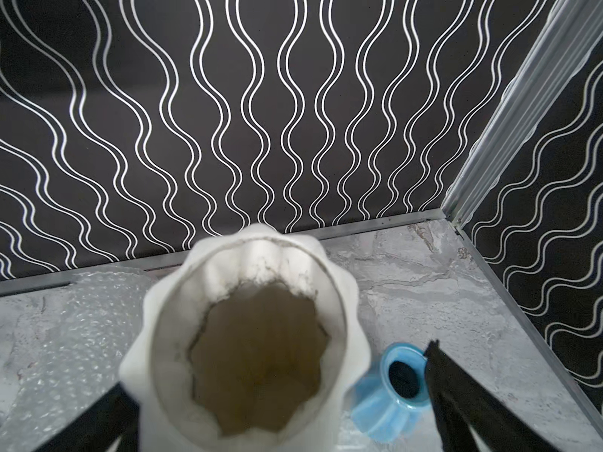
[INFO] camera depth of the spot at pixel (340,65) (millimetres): 262
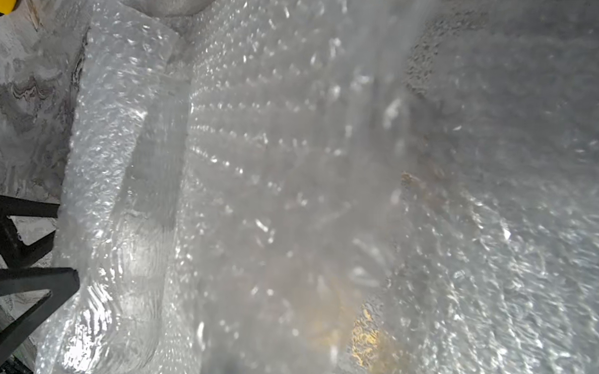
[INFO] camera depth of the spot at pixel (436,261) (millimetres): 194
